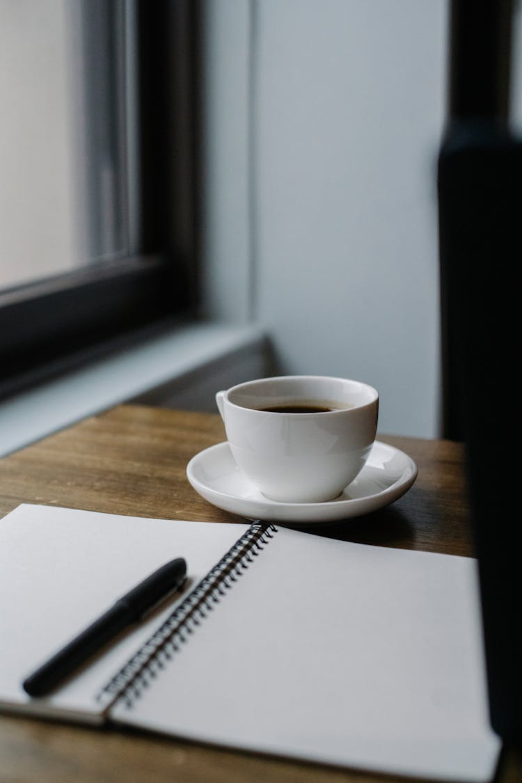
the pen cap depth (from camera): 74 centimetres
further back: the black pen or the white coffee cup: the white coffee cup
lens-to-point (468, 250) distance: 58 centimetres
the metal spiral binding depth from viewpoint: 72 centimetres
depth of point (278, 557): 80 centimetres
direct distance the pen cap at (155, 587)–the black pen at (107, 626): 5 centimetres
